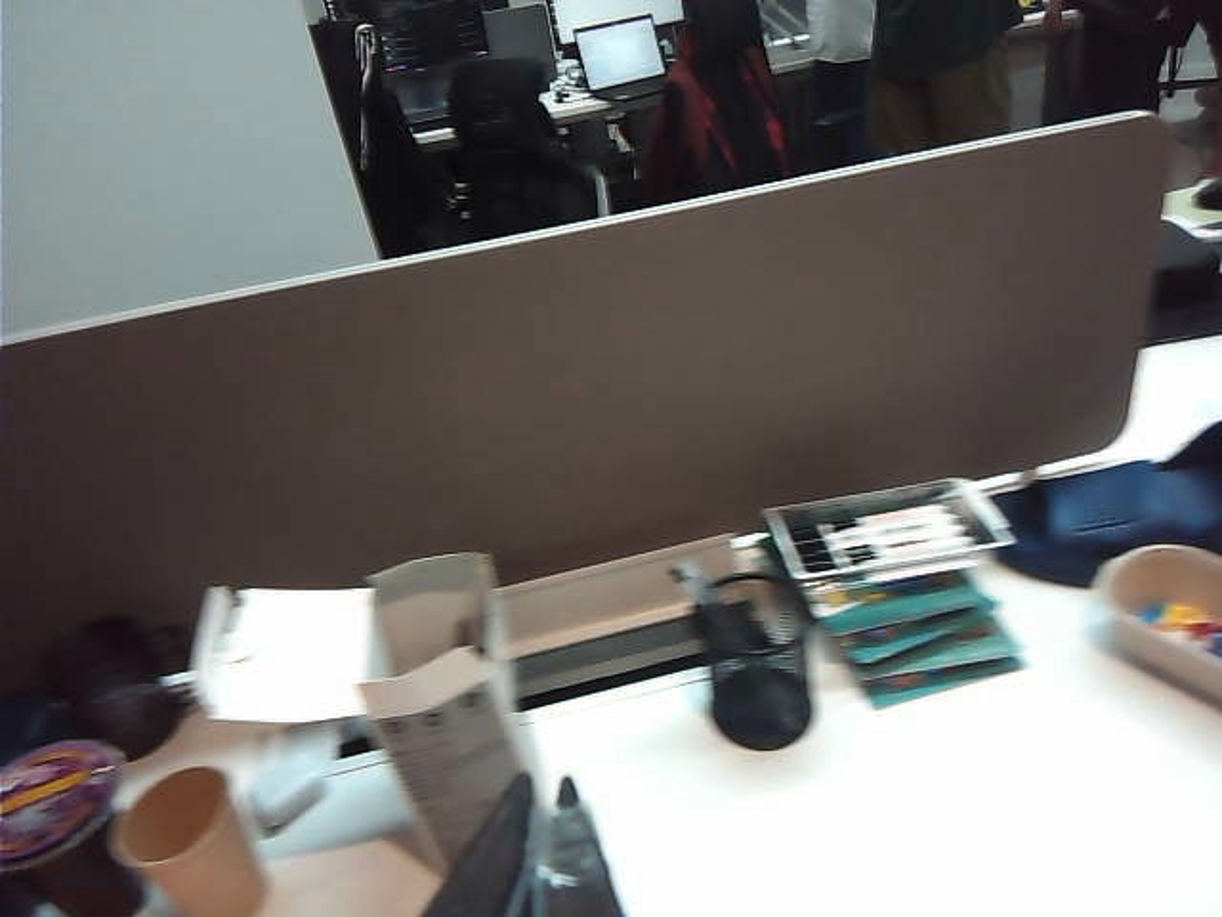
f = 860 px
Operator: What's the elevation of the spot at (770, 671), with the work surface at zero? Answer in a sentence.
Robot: It's 68mm up.
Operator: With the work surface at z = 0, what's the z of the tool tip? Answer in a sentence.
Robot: The drop is 449mm.
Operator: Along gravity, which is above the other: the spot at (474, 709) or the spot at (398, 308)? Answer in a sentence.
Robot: It's the spot at (398, 308).
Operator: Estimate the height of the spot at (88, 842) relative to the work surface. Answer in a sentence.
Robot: Its height is 101mm.
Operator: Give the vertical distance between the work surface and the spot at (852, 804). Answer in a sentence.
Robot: Its height is 0mm.
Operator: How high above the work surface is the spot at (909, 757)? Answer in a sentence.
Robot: Its height is 0mm.
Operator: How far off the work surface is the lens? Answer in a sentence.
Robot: It's 528mm up.
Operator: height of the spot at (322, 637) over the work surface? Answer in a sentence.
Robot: It's 174mm up.
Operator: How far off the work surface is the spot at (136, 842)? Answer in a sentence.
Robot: It's 84mm up.
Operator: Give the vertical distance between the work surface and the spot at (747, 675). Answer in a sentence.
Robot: It's 64mm up.
